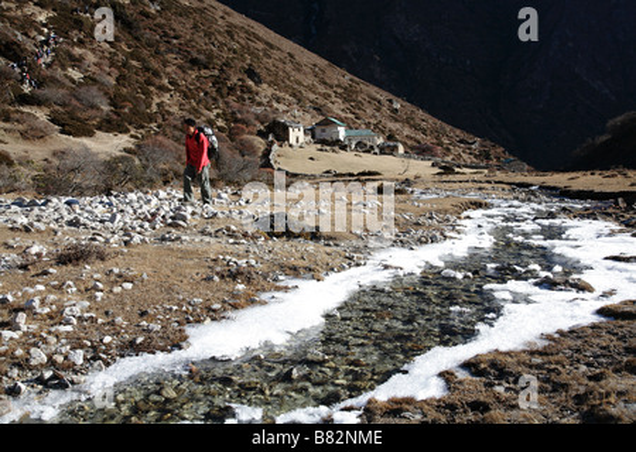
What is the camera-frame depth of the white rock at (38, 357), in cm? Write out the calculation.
Edge pixels: (28, 357), (47, 357)
Physical size parallel to the image plane ≈ 19.2 cm
Size in the image = 47 - 28 = 19 px
Focal length ≈ 420 px
Distance from the camera = focal length · physical size / size in the image = 420 · 19.2 / 19 = 424.4 cm
